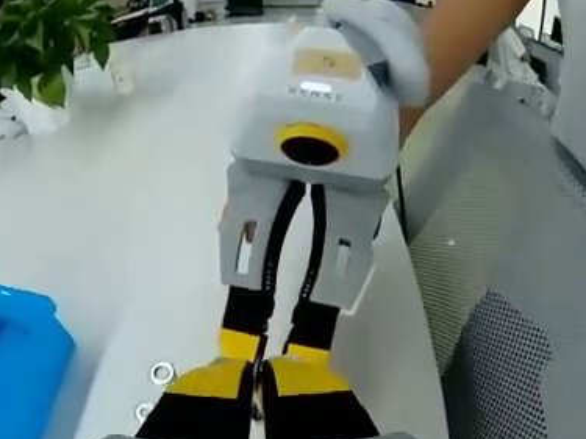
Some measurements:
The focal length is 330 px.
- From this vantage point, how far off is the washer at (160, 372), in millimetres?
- 205 millimetres
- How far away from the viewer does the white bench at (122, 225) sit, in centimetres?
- 32.2 centimetres
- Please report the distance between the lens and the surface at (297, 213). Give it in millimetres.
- 344 millimetres
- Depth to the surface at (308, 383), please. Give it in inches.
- 3.6 inches
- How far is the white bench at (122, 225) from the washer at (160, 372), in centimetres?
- 18.1 centimetres
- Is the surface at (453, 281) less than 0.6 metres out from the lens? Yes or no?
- yes
